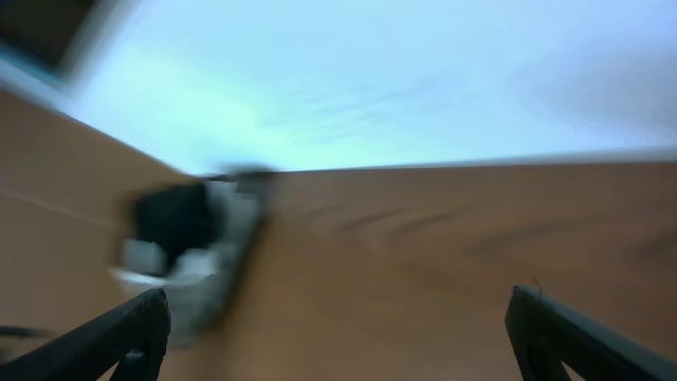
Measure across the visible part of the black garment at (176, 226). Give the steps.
Real size ≈ 14.4 cm
Edges: (138, 239), (213, 215)
Apparent size = √((213 - 138)² + (239 - 215)²) = 79 px
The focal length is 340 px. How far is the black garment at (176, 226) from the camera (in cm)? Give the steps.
Distance from the camera = focal length · real size / apparent size = 340 · 14.4 / 79 = 62.0 cm
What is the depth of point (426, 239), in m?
0.414
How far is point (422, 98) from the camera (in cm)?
33.4
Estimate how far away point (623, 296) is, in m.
0.270
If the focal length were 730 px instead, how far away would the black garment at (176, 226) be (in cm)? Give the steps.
Distance from the camera = focal length · real size / apparent size = 730 · 14.4 / 79 = 133.1 cm
